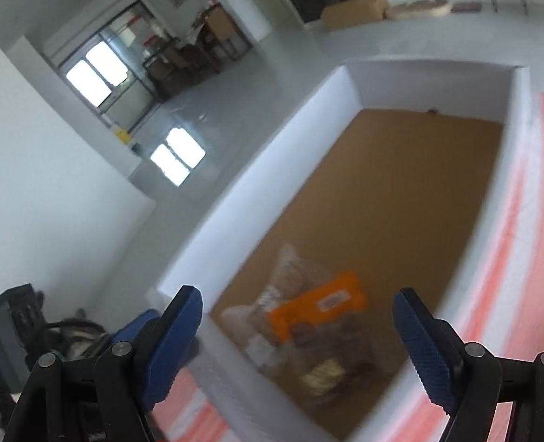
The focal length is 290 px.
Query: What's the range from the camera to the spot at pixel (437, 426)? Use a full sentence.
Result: Looking through the camera, the spot at pixel (437, 426) is about 149 mm away.
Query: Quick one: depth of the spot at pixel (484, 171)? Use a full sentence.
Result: As far as I can tell, the spot at pixel (484, 171) is 240 mm from the camera.
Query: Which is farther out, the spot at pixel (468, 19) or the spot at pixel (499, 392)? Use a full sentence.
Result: Of the spot at pixel (468, 19) and the spot at pixel (499, 392), the one farther from the camera is the spot at pixel (468, 19).
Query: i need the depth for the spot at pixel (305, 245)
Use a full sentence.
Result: The distance from the camera to the spot at pixel (305, 245) is 331 mm.
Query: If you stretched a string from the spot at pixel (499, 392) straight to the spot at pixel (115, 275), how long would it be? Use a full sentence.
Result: The Euclidean distance from the spot at pixel (499, 392) to the spot at pixel (115, 275) measures 2627 mm.
